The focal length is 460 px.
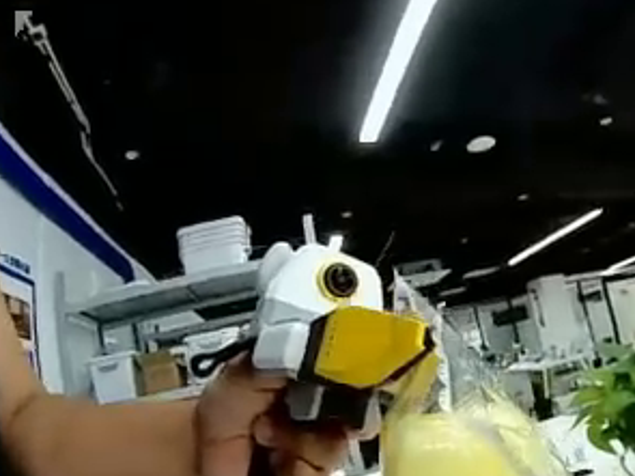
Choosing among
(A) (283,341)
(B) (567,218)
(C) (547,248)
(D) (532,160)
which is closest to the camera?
(A) (283,341)

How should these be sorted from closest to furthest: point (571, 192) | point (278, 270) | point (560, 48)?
point (278, 270), point (560, 48), point (571, 192)

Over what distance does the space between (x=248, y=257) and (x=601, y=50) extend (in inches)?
99.11

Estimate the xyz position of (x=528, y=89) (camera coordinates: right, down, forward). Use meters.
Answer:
(1.345, -1.088, 2.780)

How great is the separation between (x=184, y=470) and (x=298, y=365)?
16.7cm

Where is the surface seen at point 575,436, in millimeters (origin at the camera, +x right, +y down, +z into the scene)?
(794, 614, 1150)

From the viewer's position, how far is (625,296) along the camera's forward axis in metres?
4.77

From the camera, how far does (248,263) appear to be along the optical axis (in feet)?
7.46

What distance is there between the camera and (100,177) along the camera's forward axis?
3.02 m

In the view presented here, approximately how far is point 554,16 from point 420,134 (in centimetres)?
139.7

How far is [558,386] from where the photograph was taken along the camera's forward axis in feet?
16.33

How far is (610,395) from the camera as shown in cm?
55.0

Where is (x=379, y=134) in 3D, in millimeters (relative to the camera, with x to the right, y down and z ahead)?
(400, -726, 3118)

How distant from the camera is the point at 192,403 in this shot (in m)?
0.30

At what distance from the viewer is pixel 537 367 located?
17.415 ft

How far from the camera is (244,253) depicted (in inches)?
101.84

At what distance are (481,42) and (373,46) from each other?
0.61 metres

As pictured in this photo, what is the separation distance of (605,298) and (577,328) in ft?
1.83

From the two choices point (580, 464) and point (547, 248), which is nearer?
point (580, 464)

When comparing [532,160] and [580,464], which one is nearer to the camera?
[580,464]

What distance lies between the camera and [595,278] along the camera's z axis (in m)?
5.10

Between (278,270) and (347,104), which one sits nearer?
(278,270)

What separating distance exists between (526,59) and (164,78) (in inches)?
83.73
